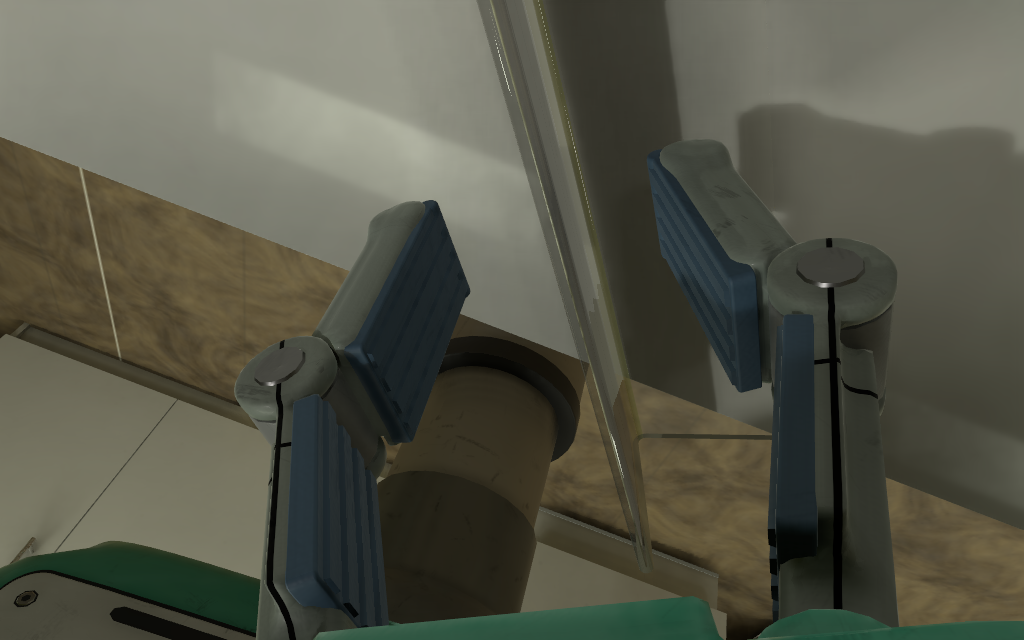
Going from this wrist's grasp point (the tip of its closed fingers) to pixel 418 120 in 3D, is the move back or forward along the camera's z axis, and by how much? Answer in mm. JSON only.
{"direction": "forward", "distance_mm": 43}

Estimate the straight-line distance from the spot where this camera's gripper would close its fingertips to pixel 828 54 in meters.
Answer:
0.070

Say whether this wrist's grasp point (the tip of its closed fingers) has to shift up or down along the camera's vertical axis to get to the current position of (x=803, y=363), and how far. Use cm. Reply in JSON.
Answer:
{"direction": "down", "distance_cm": 1.7}

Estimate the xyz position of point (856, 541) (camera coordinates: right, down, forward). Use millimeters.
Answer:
(32, 21, 64)

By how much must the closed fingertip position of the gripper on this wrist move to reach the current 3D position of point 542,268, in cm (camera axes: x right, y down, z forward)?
(0.1, -0.2, 6.4)

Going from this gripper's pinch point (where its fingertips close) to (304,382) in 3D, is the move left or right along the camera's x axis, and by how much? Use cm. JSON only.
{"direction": "left", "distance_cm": 3.6}

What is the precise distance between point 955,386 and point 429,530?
0.257 m

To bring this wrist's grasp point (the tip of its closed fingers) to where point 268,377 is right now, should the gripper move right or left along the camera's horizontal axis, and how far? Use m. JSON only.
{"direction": "left", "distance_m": 0.042}

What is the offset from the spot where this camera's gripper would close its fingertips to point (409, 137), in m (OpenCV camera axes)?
(-0.033, -0.034, 0.047)

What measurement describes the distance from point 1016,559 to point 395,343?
2192 millimetres

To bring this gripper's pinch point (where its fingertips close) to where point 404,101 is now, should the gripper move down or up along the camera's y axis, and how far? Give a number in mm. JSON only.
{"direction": "up", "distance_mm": 41}

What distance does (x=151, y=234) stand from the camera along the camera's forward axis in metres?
1.755

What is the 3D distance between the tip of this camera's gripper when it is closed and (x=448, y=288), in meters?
0.021

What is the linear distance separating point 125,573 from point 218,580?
0.036 metres

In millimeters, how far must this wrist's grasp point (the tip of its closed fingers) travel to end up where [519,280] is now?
69

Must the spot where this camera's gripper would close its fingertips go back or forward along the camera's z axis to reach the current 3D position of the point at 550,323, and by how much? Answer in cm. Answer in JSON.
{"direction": "forward", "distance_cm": 7.7}

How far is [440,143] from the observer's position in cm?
17.2

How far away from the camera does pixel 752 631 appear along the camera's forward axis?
7.620 ft

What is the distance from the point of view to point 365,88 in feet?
0.548

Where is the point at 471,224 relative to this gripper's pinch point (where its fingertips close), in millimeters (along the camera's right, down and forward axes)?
(-18, -14, 60)
